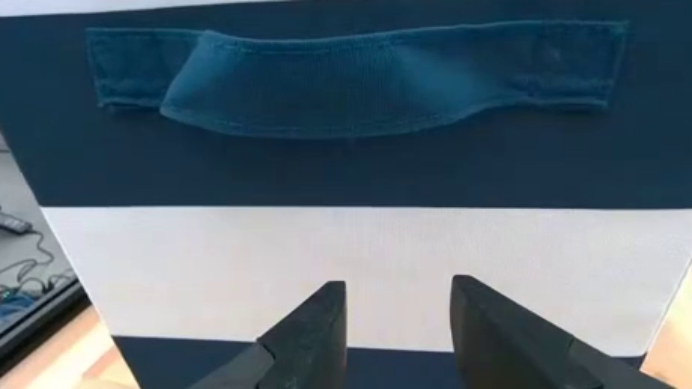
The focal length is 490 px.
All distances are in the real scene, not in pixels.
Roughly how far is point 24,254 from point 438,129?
110.29 inches

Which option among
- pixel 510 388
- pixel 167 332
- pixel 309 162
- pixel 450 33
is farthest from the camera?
pixel 167 332

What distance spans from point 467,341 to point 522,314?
0.043 ft

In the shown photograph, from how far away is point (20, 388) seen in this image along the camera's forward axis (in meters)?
0.318

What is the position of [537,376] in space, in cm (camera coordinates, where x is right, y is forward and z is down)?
(2.6, 6.3, 2.4)

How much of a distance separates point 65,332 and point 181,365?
245 mm

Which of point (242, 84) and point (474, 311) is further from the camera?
point (242, 84)

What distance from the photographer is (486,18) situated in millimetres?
111

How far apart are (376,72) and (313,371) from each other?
0.075 m

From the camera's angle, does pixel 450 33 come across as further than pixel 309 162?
No

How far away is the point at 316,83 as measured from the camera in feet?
0.398

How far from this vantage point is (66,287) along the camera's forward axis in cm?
40.7

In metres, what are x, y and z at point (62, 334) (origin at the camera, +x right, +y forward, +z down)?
(-0.218, 0.369, 0.108)

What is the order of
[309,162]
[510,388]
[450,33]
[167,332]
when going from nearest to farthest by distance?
[510,388], [450,33], [309,162], [167,332]

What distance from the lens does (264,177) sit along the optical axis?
5.42 inches

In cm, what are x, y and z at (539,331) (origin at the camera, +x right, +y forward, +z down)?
(3.0, 7.5, 2.2)

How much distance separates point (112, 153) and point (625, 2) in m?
0.134

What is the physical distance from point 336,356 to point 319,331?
0.015m

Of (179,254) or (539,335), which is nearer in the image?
(539,335)

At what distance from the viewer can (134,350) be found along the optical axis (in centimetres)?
18.2

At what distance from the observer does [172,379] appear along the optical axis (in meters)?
0.190

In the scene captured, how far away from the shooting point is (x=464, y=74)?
11.7 centimetres

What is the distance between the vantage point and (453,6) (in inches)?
4.35
